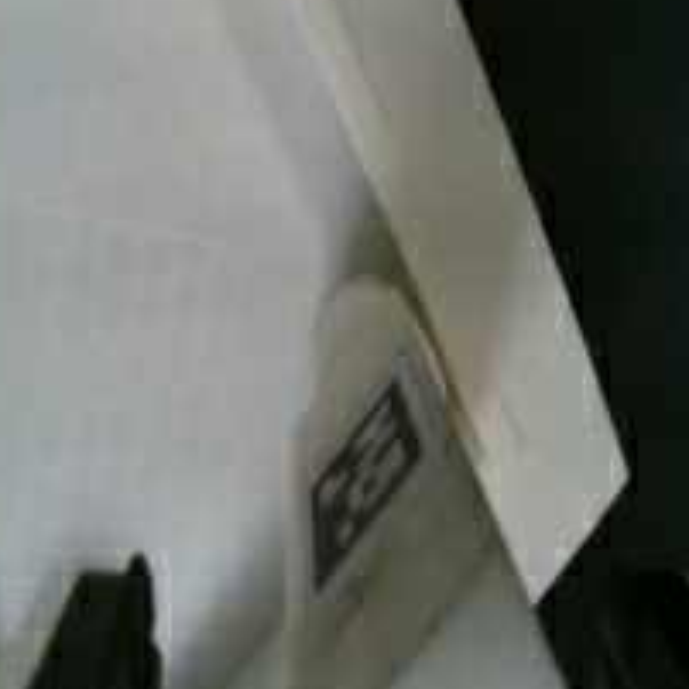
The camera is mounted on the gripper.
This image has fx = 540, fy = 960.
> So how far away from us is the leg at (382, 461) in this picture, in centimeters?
8.8 centimeters
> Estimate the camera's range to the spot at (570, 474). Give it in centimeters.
13.5 centimeters
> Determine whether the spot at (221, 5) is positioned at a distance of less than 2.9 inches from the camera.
no
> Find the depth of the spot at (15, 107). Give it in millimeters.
133 millimeters
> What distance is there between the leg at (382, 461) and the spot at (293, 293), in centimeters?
6.5 centimeters
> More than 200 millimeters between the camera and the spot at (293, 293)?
no
